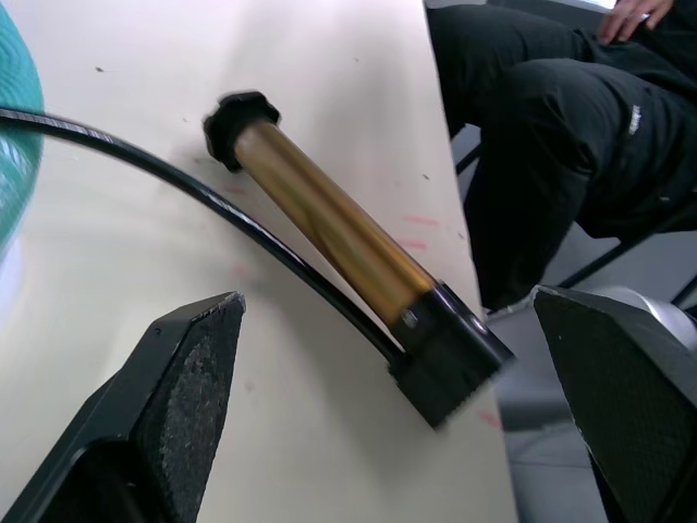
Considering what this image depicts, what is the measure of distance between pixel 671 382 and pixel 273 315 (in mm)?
147

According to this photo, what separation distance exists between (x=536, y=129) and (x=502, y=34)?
11.73 inches

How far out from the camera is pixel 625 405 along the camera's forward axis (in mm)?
71

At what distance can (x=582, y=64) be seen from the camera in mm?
725

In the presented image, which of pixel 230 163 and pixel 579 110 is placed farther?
pixel 579 110

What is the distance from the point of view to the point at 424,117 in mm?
309

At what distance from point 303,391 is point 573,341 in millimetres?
107

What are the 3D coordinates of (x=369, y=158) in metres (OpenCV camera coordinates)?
(0.012, -0.061, 0.268)

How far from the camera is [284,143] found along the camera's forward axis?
209mm

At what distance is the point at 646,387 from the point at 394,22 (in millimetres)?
402

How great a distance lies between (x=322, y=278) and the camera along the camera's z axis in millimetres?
180

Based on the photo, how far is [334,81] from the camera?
31.0 cm

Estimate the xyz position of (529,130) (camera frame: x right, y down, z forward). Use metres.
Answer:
(0.294, -0.209, 0.705)

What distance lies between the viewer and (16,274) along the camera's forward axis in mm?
172

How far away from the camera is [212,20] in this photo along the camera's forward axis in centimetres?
32.3

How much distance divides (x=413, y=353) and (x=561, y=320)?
0.247ft

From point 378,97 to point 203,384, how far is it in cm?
27.7

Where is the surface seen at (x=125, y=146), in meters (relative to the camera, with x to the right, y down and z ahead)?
(-0.082, -0.040, 0.155)

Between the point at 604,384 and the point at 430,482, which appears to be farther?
the point at 430,482

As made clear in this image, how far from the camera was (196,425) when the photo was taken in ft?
0.24

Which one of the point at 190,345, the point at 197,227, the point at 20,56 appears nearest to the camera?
the point at 190,345

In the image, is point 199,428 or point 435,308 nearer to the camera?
point 199,428

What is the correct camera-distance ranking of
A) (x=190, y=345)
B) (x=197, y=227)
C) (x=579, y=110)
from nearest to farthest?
(x=190, y=345) → (x=197, y=227) → (x=579, y=110)
